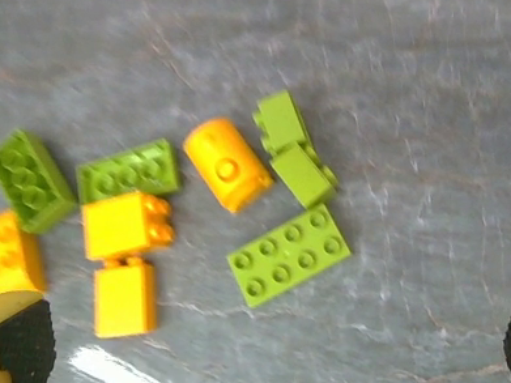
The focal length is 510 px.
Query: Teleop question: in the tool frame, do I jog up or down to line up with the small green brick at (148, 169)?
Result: down
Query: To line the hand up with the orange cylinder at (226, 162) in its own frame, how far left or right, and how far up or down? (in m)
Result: left 0.029 / down 0.076
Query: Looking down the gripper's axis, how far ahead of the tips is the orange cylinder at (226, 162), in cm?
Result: 18.4
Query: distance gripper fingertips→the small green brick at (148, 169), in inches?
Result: 9.8
